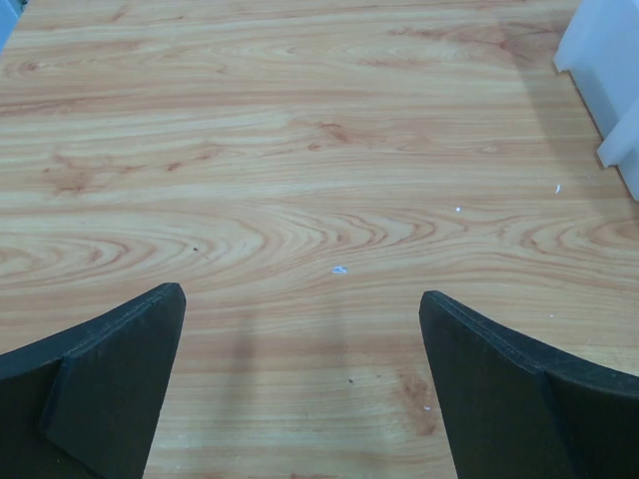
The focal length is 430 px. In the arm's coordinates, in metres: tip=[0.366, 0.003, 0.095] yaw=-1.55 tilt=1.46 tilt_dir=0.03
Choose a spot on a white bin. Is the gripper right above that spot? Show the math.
White bin: at (638, 64)
Spot straight below the gripper: (310, 369)
Gap right in the image ≈ 0.188 m
Gap up in the image ≈ 0.153 m
Image right, in the arm's axes = (cos(yaw), sin(yaw)) = (cos(-1.55), sin(-1.55)) = (0.021, -1.000)
Image up, in the arm's axes = (-sin(yaw), cos(yaw)) = (1.000, 0.021)
Move = gap right × image right + gap up × image up = 0.188 × (0.021, -1.000) + 0.153 × (1.000, 0.021) = (0.157, -0.185) m
Goal = tip + move = (0.366, 0.003) + (0.157, -0.185) = (0.523, -0.182) m
Distance to move = √(0.157² + (-0.185)²) = 0.243 m
Lined up (within 0.02 m)? 0.243 ≥ 0.02, so no
